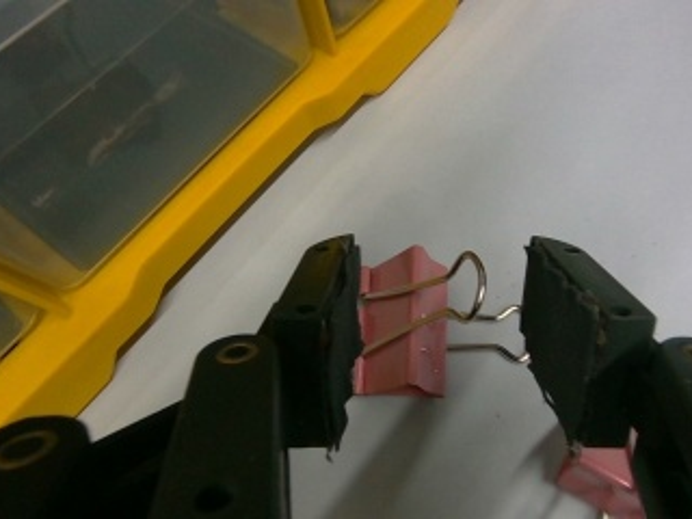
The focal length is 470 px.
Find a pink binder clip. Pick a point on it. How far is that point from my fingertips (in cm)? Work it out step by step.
Where the fingertips would meet: at (438, 290), depth ≈ 11.4 cm
Pink binder clip: at (405, 310), depth ≈ 12.6 cm
Ahead = object depth - fingertip depth = 12.6 - 11.4 = 1.2 cm
Right of the fingertips ≈ -0.8 cm
Down from the fingertips ≈ 0.6 cm
Distance = √(ahead² + right² + down²) = √(1.2² + (-0.8)² + 0.6²) = 1.6 cm
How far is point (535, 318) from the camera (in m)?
0.10
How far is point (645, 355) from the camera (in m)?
0.07
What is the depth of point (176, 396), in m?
0.15
